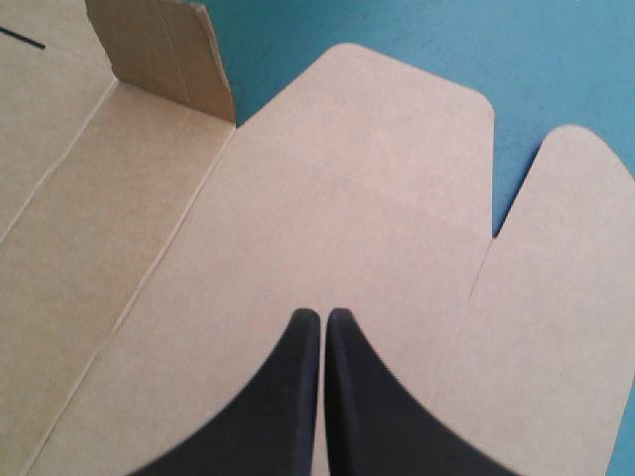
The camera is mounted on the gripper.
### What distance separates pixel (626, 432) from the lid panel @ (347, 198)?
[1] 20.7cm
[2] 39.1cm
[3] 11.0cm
[1] 20.7cm

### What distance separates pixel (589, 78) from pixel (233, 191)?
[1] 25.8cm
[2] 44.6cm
[1] 25.8cm

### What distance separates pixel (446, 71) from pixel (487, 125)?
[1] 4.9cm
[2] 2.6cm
[1] 4.9cm

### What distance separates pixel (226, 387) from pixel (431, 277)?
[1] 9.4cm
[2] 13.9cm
[2] 13.9cm

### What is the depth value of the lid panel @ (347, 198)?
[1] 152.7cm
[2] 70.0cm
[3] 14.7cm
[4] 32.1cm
[4] 32.1cm

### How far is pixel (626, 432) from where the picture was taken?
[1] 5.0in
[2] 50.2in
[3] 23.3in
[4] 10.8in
[4] 10.8in

